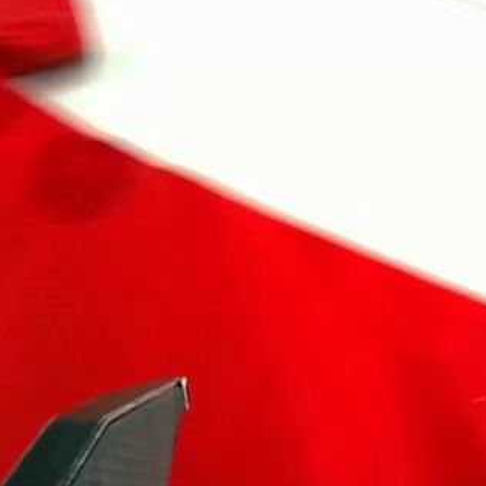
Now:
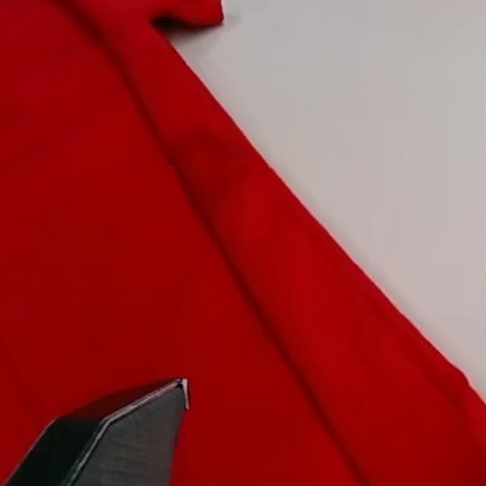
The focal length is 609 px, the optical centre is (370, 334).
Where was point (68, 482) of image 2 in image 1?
on the gripper
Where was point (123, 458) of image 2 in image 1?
on the gripper
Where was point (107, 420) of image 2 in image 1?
on the gripper
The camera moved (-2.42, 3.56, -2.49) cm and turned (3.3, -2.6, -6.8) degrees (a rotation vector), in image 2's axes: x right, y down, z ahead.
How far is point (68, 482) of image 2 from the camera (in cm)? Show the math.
In image 1: it moves with the camera, so can't triangulate
Depth ≈ 6.4 cm
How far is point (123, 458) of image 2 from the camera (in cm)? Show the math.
In image 1: it moves with the camera, so can't triangulate
Depth ≈ 7.5 cm
